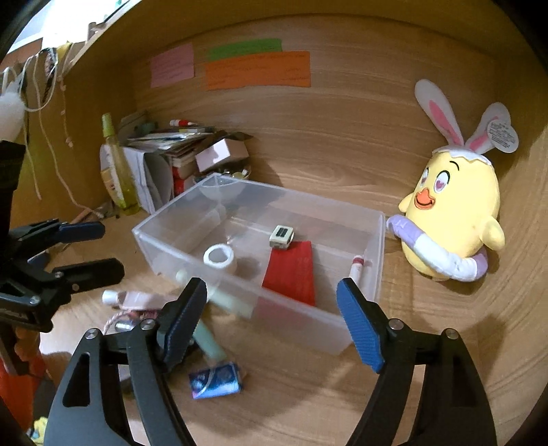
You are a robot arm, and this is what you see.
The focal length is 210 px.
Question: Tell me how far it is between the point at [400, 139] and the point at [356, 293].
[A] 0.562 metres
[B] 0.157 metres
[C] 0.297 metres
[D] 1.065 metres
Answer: C

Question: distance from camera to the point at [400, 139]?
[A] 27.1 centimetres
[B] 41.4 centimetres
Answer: A

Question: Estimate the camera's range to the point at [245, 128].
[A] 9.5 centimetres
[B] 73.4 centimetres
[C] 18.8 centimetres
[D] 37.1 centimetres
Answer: D

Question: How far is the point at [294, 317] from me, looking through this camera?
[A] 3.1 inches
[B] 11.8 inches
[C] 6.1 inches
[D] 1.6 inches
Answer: C

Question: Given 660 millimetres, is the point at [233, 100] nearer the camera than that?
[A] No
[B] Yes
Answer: B

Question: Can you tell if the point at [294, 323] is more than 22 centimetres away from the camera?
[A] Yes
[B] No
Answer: B

